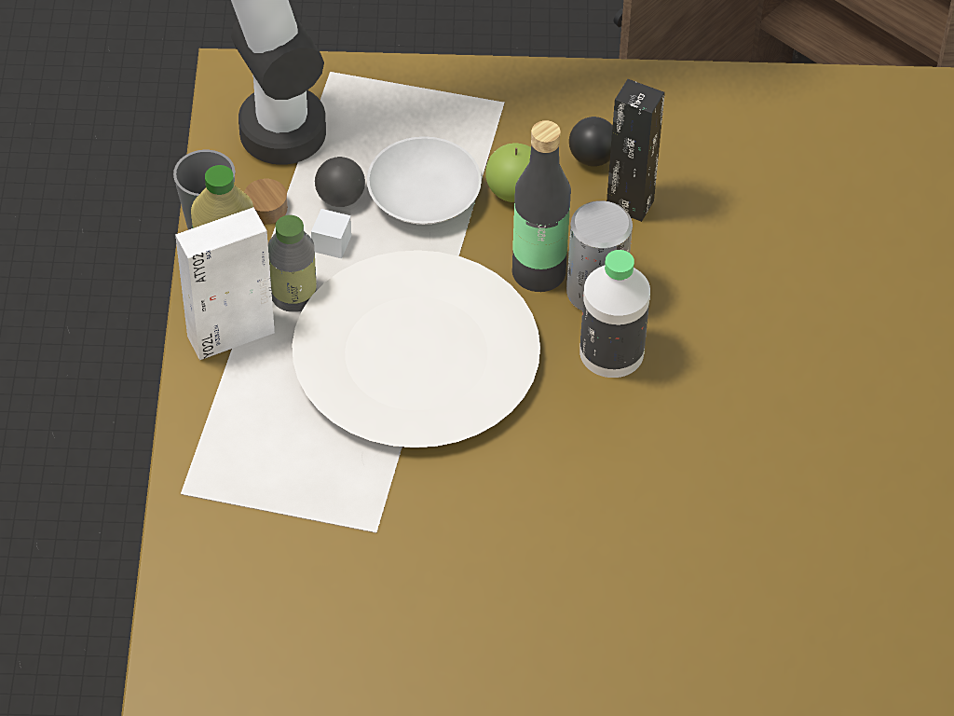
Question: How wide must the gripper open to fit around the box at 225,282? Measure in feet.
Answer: 0.3

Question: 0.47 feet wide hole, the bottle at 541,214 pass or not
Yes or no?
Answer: Yes

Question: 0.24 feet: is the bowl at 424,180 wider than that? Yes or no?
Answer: Yes

